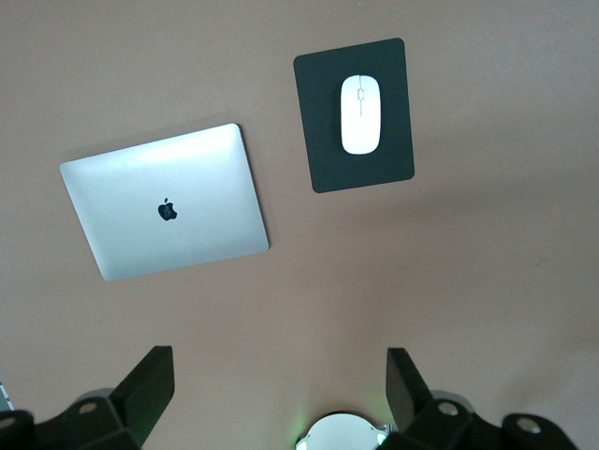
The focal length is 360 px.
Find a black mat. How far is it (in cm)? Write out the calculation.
Position in the image: (323, 160)
Opposite edges: (347, 46), (369, 184)
Size in the image = √((369 - 347)² + (184 - 46)²) = 140 px
Real size ≈ 20.8 cm
Depth = focal length × real size / size in the image = 360 × 20.8 / 140 = 53.5 cm
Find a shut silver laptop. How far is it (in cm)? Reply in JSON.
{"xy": [169, 202], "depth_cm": 59.6}
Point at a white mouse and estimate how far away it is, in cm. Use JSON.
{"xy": [360, 114], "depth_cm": 53.3}
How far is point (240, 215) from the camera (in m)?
0.598
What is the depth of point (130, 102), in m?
0.562
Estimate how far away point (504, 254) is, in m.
0.614
